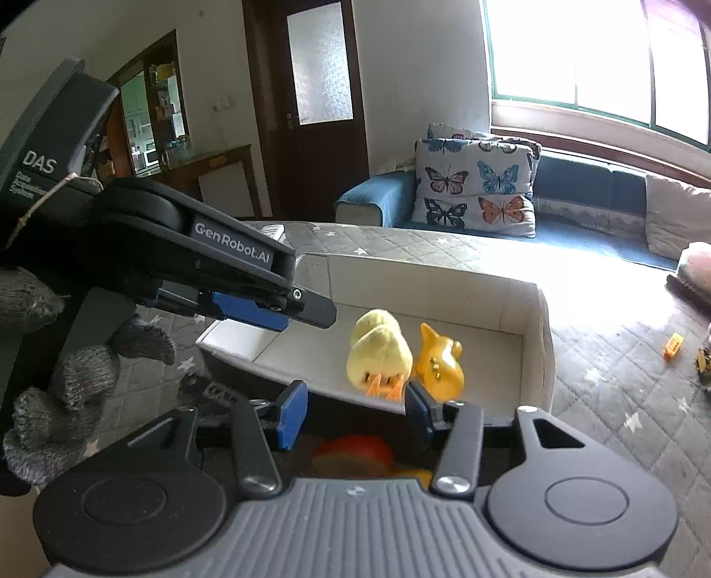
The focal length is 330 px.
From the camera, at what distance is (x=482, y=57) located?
1.381 meters

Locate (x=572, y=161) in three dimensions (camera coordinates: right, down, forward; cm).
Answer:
(118.1, -77.9, 136.5)

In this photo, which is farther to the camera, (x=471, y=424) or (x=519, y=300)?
(x=519, y=300)

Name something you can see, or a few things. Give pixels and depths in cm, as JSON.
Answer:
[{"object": "chick", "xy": [378, 351], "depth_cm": 26.0}, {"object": "orange toy", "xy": [440, 360], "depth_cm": 25.0}, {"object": "box", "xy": [445, 285], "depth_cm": 34.9}]

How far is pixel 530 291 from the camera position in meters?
0.305

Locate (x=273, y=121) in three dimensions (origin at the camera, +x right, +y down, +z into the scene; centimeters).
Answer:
(-61.3, -142.7, 221.9)

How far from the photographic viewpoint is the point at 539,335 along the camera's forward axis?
0.249m

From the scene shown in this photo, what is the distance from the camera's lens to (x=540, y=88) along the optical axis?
1.808m

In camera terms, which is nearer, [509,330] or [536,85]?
[509,330]

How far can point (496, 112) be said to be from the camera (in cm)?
194.8

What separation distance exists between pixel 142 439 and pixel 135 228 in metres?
0.064

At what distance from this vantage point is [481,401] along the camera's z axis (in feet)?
0.867

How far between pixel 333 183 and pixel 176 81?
71.80 inches

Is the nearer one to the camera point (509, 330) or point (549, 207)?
point (509, 330)

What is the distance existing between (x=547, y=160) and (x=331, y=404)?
1814mm

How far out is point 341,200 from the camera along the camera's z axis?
1.338 metres

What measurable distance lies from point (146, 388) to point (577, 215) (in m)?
1.928

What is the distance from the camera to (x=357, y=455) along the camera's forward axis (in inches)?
7.45
